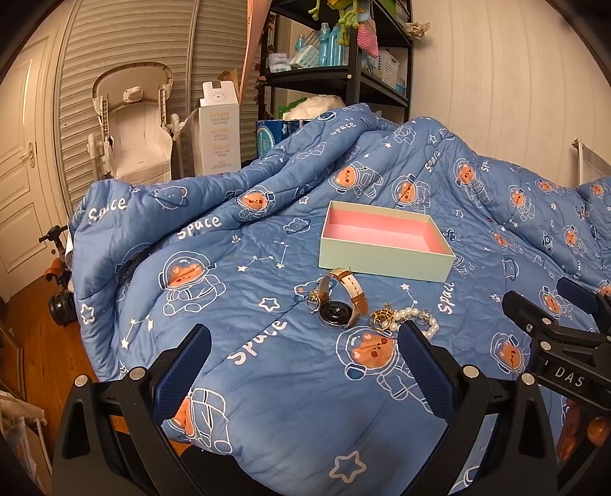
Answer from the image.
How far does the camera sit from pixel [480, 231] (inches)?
Roughly 18.0 inches from the viewpoint.
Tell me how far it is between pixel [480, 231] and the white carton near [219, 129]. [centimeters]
73.3 centimeters
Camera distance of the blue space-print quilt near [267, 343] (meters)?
The blue space-print quilt near [267, 343] sits about 0.213 meters away.
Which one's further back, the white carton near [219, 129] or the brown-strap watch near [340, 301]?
The white carton is deeper.
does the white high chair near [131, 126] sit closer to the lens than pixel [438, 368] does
no
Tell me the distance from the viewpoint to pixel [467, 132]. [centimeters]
Estimated at 99.1 centimeters.
